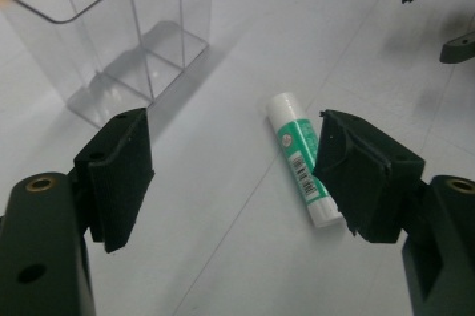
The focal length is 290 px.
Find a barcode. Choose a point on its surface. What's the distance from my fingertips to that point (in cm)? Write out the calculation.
Where the fingertips would meet: at (228, 144), depth ≈ 10.8 cm
Barcode: at (302, 173), depth ≈ 19.0 cm
Ahead = object depth - fingertip depth = 19.0 - 10.8 = 8.2 cm
Right of the fingertips ≈ 5.2 cm
Down from the fingertips ≈ 1.5 cm
Straight-line distance = √(ahead² + right² + down²) = √(8.2² + 5.2² + 1.5²) = 9.8 cm
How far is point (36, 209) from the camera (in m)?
0.066
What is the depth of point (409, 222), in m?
0.077
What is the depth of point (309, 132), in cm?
19.8
